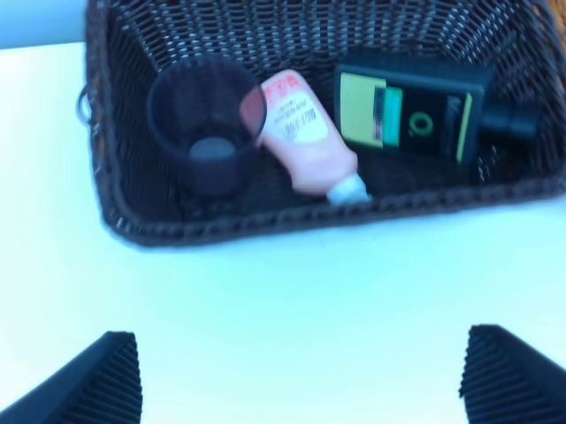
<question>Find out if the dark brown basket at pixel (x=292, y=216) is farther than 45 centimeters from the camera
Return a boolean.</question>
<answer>false</answer>
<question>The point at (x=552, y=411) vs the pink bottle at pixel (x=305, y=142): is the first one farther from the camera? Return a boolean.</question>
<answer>false</answer>
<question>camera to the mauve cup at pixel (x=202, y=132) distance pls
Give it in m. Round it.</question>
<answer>~0.41 meters</answer>
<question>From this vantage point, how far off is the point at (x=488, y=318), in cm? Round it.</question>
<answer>~38 centimeters</answer>
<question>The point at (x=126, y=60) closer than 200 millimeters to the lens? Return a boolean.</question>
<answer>false</answer>
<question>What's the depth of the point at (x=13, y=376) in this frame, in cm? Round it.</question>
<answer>~36 centimeters</answer>
